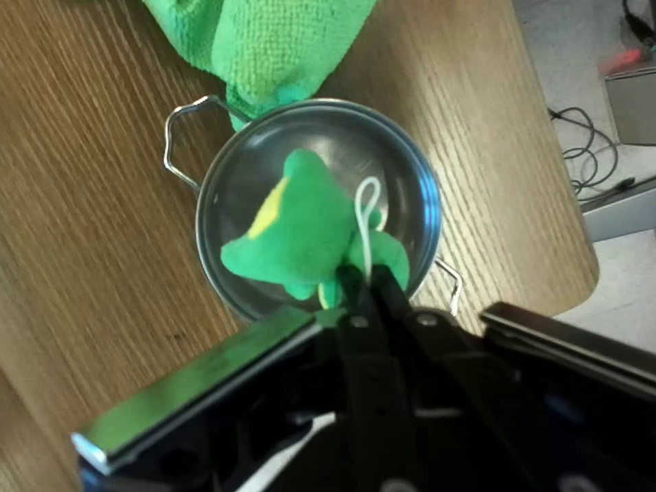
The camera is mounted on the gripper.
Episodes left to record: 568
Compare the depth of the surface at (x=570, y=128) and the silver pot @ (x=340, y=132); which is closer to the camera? silver pot @ (x=340, y=132)
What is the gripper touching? A green plush toy
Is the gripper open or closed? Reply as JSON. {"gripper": "closed"}
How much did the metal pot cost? Can't tell from the photo
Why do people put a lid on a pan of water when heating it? A lid traps heat and steam, so the water boils faster.
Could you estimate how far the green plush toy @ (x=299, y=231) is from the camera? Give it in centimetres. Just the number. 16.5
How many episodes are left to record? 568 episodes
